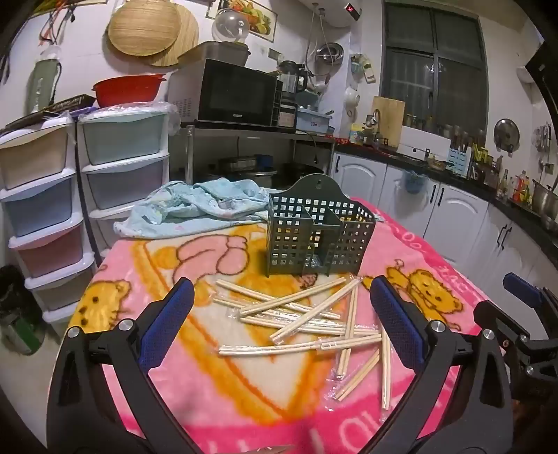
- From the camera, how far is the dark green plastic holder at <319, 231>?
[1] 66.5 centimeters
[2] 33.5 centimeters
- [2] 33.5 centimeters
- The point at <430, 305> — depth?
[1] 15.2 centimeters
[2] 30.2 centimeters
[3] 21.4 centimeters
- [2] 30.2 centimeters
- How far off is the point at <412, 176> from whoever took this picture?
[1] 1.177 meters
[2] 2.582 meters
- [1] 1.177 meters
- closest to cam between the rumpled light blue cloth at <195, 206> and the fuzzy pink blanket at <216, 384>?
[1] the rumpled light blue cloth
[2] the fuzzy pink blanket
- [2] the fuzzy pink blanket
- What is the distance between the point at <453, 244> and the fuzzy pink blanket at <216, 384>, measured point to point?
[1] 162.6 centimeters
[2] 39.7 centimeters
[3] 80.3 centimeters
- [1] 162.6 centimeters
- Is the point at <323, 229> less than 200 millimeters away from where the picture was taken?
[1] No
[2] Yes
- [1] No
